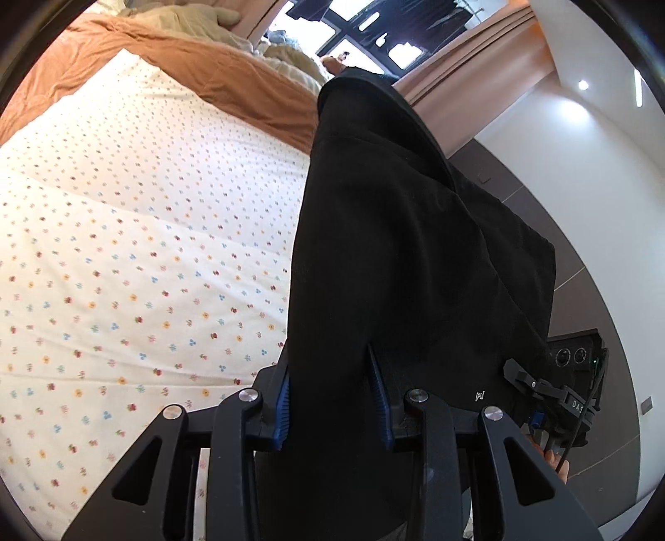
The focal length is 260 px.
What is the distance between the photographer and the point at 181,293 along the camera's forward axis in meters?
0.251

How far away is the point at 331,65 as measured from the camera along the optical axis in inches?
59.36

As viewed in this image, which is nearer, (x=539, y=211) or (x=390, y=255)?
(x=390, y=255)

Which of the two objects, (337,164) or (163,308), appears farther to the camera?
(163,308)

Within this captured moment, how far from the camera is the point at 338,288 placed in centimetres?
10.6

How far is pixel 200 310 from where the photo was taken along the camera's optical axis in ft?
0.844

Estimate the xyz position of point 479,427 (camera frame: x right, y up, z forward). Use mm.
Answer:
(47, -45, 61)

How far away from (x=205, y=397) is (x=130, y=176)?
33.8 centimetres

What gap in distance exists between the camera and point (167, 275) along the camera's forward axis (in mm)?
248

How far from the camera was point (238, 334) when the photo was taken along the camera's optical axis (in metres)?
0.274

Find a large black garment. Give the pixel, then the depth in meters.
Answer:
(407, 232), 0.129 meters

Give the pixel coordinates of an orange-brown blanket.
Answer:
[216,67]

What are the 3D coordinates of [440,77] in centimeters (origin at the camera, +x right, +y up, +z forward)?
(68.9, 128.8, 110.9)

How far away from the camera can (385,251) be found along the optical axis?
12.2cm

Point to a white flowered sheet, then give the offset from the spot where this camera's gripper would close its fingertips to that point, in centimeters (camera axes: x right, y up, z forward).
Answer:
(137,232), offset (-23.8, 9.6, 11.5)

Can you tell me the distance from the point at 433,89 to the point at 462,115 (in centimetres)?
34.7

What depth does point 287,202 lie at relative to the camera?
1.688 feet

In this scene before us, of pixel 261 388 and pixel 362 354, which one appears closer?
pixel 261 388

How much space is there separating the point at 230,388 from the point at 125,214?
0.254 m

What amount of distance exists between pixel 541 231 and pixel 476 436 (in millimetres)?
1740
